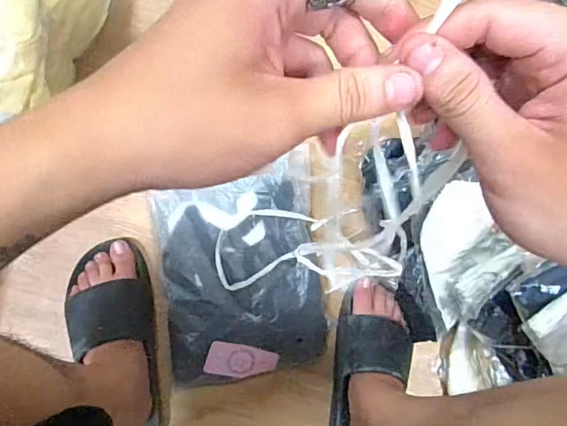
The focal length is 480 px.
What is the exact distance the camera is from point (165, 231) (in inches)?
26.02

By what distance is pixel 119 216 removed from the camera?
27.14 inches

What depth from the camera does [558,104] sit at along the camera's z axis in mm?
176

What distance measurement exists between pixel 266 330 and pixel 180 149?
53.3 cm

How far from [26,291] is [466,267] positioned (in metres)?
0.602

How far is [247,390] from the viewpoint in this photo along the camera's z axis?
67.3 centimetres

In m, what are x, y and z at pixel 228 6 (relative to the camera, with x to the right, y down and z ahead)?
(-0.019, -0.071, 0.165)

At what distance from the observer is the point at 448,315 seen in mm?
688

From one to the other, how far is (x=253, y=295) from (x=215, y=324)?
0.215ft

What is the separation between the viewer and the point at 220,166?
0.172m

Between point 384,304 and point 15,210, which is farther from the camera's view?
point 384,304

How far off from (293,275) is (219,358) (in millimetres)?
152

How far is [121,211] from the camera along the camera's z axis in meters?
0.689

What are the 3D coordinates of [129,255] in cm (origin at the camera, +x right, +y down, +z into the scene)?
(-21.4, 5.9, 66.7)

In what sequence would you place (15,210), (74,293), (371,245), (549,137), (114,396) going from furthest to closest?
(371,245) > (74,293) > (114,396) > (549,137) > (15,210)

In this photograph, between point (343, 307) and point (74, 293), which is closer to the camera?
point (74, 293)

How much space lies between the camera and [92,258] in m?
0.660

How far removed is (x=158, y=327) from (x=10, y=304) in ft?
0.666

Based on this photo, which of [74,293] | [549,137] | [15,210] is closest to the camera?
[15,210]

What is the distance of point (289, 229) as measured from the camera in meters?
0.666

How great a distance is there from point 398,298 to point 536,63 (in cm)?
55.0

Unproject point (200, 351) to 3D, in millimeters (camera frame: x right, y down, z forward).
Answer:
(-112, 187, 651)
